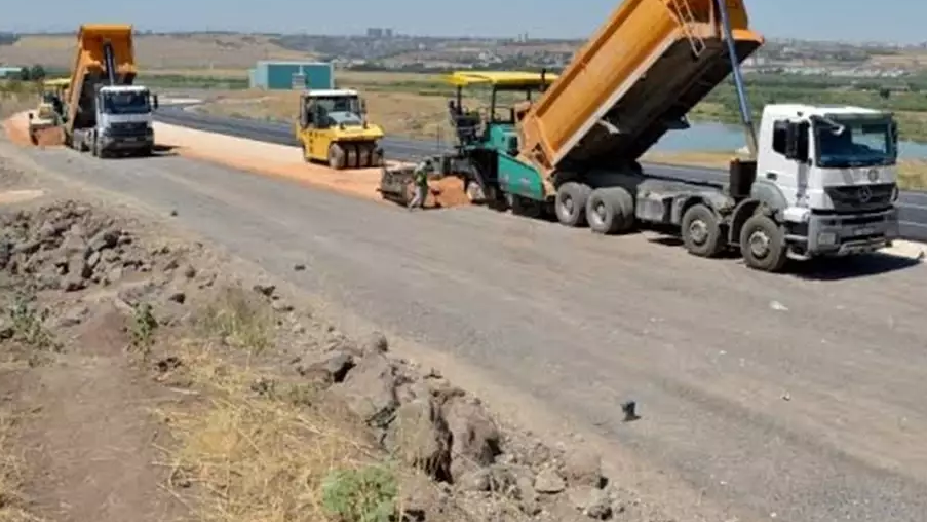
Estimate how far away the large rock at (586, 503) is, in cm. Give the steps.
Edge pixels: (566, 494), (611, 504)
Actual size ≈ 37.1 cm
Size in the image = √((611 - 566)² + (504 - 494)²) = 46 px
Focal length ≈ 1080 px
Depth = focal length · actual size / size in the image = 1080 · 37.1 / 46 = 871.0 cm
